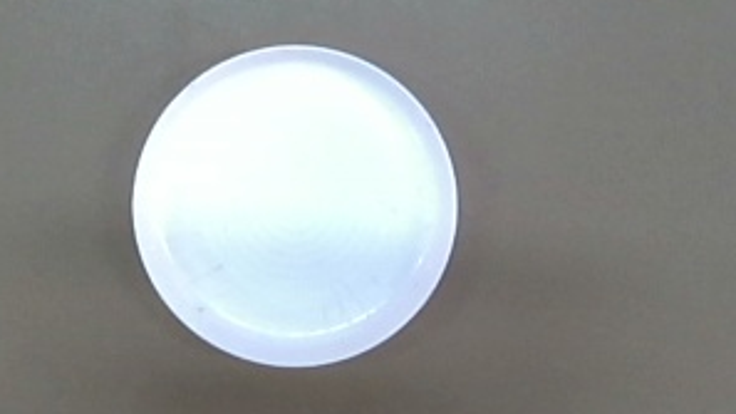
Find the distance between the white plate and the camera. In centimeters, please. Return JSON.
Answer: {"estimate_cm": 56.0}
For a two-finger grasp, how wide is the white plate? In centimeters, please. Return JSON.
Answer: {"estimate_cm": 18.4}
